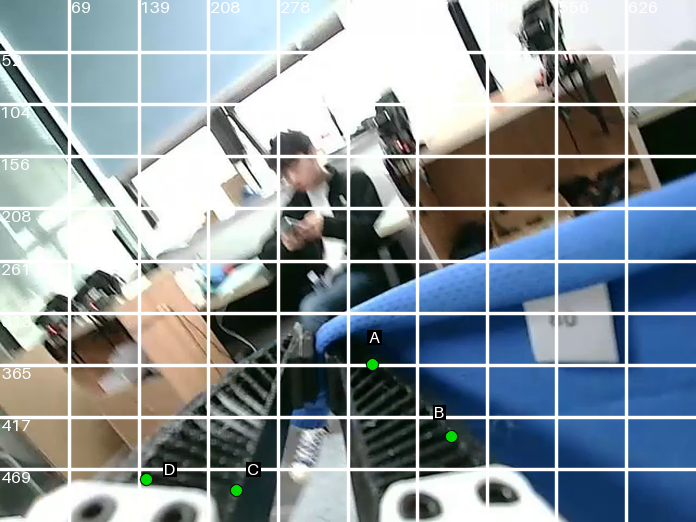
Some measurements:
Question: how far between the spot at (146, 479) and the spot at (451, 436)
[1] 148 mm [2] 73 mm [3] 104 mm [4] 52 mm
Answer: 4

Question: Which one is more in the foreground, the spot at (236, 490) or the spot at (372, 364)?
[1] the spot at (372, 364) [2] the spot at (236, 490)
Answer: 2

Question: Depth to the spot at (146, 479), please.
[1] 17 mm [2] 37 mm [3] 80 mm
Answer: 3

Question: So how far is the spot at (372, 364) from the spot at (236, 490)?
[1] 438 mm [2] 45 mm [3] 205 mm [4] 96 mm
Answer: 2

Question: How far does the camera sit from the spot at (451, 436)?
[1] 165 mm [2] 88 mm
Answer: 2

